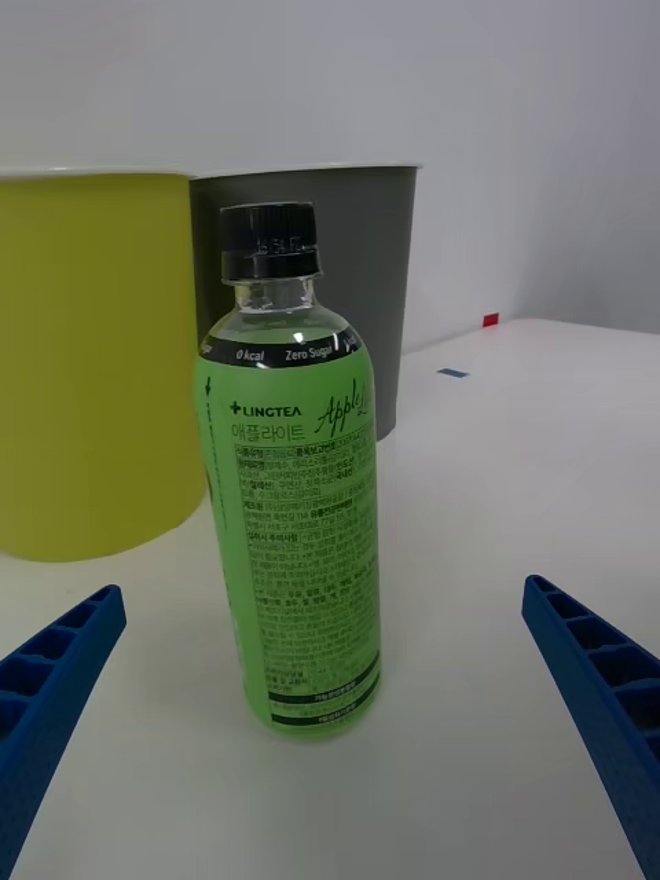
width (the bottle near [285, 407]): 5.8 centimeters
